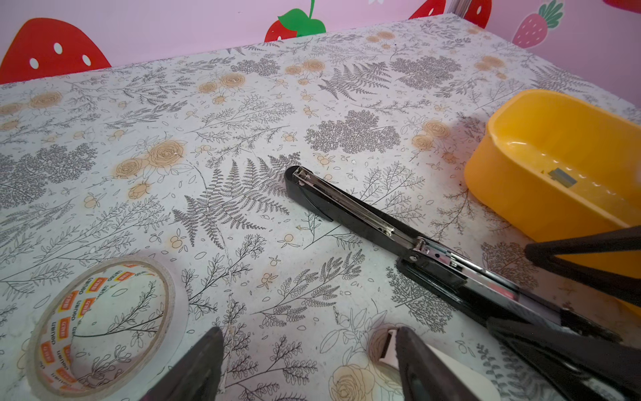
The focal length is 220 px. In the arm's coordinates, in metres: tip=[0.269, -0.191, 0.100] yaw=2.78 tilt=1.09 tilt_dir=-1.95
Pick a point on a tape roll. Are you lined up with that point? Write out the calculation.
Tape roll: pixel (69, 326)
Going straight down, the gripper lands at: (305, 359)
Offset right in the image ~ -0.180 m
Offset up in the image ~ 0.022 m
Image right, in the arm's axes = (cos(yaw), sin(yaw)) = (cos(2.78), sin(2.78)) = (-0.935, 0.354)
Image up, in the arm's axes = (-sin(yaw), cos(yaw)) = (-0.354, -0.935)
Move = offset right * image right + offset up * image up = -0.180 * (-0.935, 0.354) + 0.022 * (-0.354, -0.935) = (0.161, -0.084) m
Target = tip + move = (0.269, -0.191) + (0.161, -0.084) = (0.430, -0.275) m
Length of the move = sqrt(0.161**2 + (-0.084)**2) = 0.182 m
Lined up (within 0.02 m)? 0.182 >= 0.02, so no
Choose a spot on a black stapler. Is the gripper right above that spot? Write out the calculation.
Black stapler: pixel (364, 219)
Going straight down, the gripper lands at: (305, 359)
Offset right in the image ~ 0.054 m
Offset up in the image ~ 0.101 m
Image right, in the arm's axes = (cos(yaw), sin(yaw)) = (cos(2.78), sin(2.78)) = (-0.935, 0.354)
Image up, in the arm's axes = (-sin(yaw), cos(yaw)) = (-0.354, -0.935)
Move = offset right * image right + offset up * image up = 0.054 * (-0.935, 0.354) + 0.101 * (-0.354, -0.935) = (-0.086, -0.075) m
Target = tip + move = (0.269, -0.191) + (-0.086, -0.075) = (0.183, -0.266) m
Length of the move = sqrt((-0.086)**2 + (-0.075)**2) = 0.114 m
Lined up (within 0.02 m)? 0.114 >= 0.02, so no
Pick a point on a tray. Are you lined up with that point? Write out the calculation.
Tray: pixel (520, 201)
Going straight down, the gripper lands at: (305, 359)
Offset right in the image ~ 0.209 m
Offset up in the image ~ 0.118 m
Image right, in the arm's axes = (cos(yaw), sin(yaw)) = (cos(2.78), sin(2.78)) = (-0.935, 0.354)
Image up, in the arm's axes = (-sin(yaw), cos(yaw)) = (-0.354, -0.935)
Move = offset right * image right + offset up * image up = 0.209 * (-0.935, 0.354) + 0.118 * (-0.354, -0.935) = (-0.237, -0.036) m
Target = tip + move = (0.269, -0.191) + (-0.237, -0.036) = (0.032, -0.227) m
Length of the move = sqrt((-0.237)**2 + (-0.036)**2) = 0.240 m
Lined up (within 0.02 m)? 0.240 >= 0.02, so no
